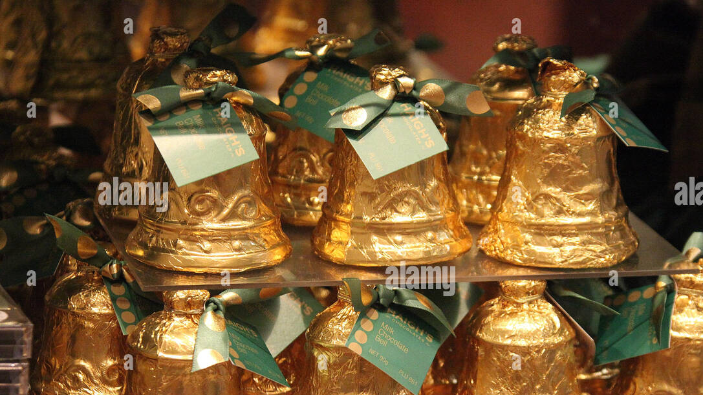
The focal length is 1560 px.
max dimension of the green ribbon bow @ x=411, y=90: 6.7 cm
